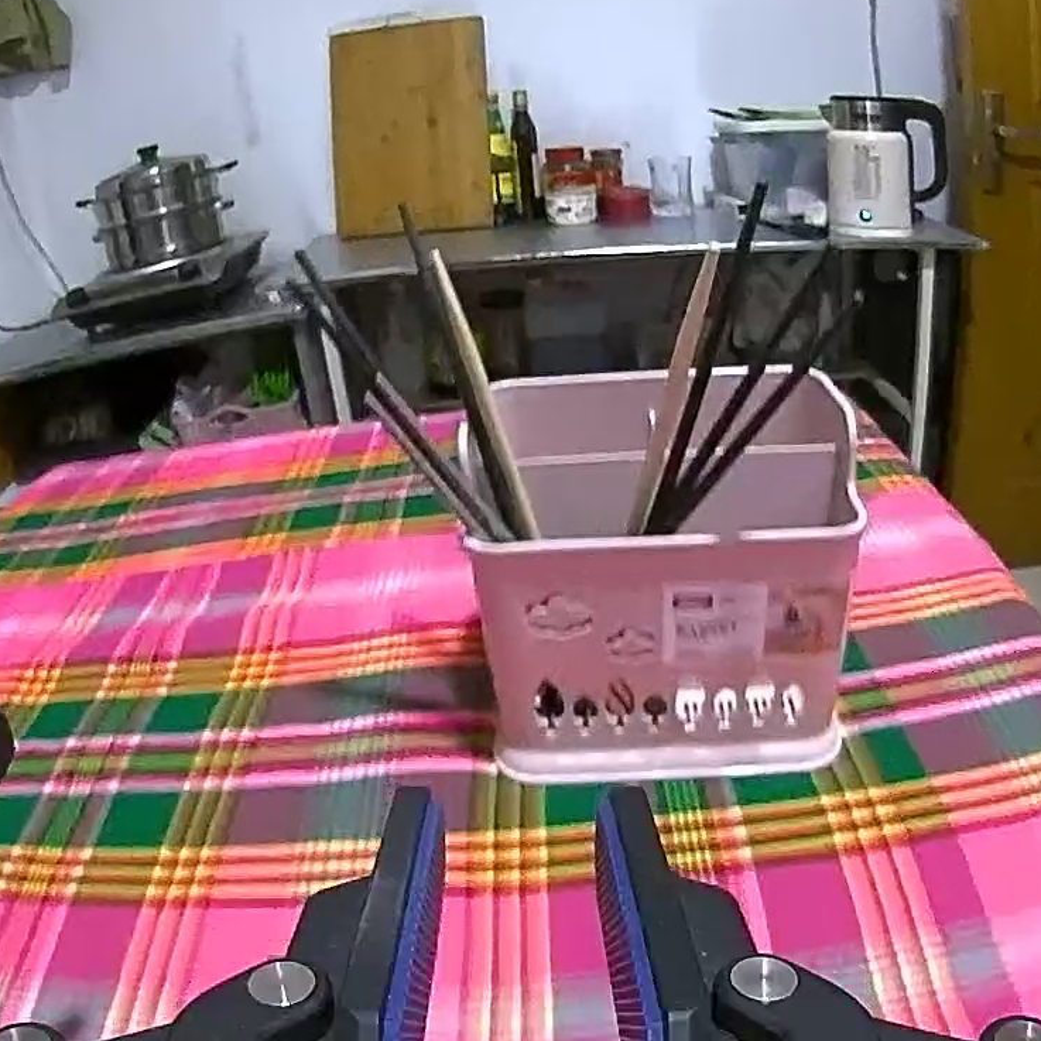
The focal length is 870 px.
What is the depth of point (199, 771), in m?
0.386
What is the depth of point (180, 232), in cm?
137.6
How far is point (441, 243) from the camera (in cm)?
146.3
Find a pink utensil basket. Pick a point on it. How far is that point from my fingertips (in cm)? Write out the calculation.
Where the fingertips would meet: at (520, 840), depth ≈ 12.9 cm
Pink utensil basket: at (685, 654), depth ≈ 32.5 cm
Ahead = object depth - fingertip depth = 32.5 - 12.9 = 19.6 cm
Right of the fingertips ≈ 6.4 cm
Down from the fingertips ≈ -1.6 cm
Distance = sqrt(ahead^2 + right^2 + down^2) = sqrt(19.6^2 + 6.4^2 + (-1.6)^2) = 20.7 cm
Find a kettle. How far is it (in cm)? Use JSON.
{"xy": [873, 164], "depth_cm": 117.2}
